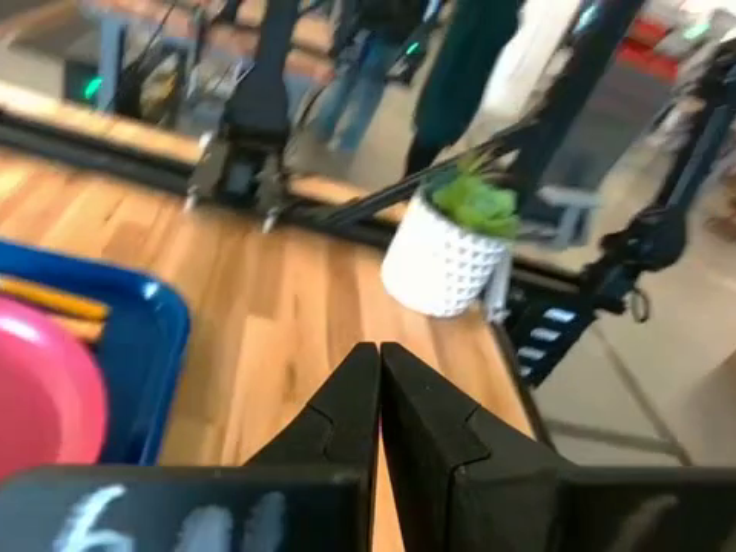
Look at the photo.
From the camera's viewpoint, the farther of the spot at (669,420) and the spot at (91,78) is the spot at (669,420).
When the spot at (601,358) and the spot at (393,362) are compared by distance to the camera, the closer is the spot at (393,362).
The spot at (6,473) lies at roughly thirty-one centimetres from the camera.
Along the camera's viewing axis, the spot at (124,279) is forty-seven centimetres out.
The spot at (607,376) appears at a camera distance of two hundred fifty-two centimetres.
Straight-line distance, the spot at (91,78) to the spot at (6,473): one hundred ninety-seven centimetres.
